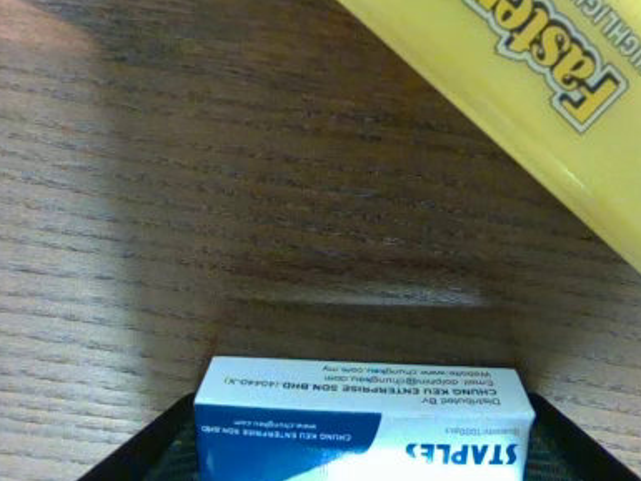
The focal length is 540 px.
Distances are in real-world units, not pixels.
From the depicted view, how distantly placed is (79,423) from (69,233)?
3.7cm

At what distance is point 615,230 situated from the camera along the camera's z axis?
6.9 cm

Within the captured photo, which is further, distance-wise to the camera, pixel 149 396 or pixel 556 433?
pixel 149 396

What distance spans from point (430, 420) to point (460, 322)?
1.8cm

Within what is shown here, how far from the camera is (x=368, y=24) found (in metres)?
0.06

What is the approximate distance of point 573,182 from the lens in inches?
2.61

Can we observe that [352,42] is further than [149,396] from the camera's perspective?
No

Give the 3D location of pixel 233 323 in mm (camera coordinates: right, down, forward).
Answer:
(-14, 14, 92)

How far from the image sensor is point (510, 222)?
83mm

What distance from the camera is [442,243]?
8.5 centimetres

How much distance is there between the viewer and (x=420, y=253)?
0.09 m

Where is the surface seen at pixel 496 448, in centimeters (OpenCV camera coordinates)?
(2.6, 3.1, 7.9)

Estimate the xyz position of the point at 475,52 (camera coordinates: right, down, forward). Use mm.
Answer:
(18, -22, 61)

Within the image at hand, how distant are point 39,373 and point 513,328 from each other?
0.272ft

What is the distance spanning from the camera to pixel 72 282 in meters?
0.09

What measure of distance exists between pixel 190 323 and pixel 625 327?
7.4 centimetres

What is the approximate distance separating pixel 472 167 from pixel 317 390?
0.04 meters

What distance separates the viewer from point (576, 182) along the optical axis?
66 millimetres

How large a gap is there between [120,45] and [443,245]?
56 mm

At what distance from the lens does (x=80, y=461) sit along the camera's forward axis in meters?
0.11
